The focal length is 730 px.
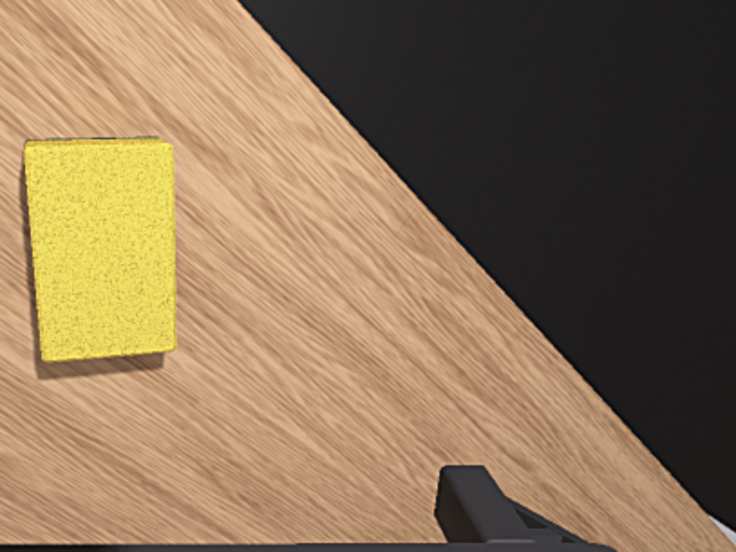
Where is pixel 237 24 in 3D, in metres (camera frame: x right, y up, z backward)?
(-0.069, 0.129, -0.381)

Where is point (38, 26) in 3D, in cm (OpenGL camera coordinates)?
(-15.9, 12.2, -33.8)

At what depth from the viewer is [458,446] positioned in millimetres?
526

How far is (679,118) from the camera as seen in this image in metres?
1.579

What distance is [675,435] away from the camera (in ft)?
6.080

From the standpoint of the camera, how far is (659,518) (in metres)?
0.635

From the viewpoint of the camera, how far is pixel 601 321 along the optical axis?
165.2 cm

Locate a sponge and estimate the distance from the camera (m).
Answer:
(103, 245), 0.346 m

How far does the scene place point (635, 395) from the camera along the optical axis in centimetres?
176.0

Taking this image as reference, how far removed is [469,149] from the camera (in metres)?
1.398

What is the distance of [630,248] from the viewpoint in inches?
64.01
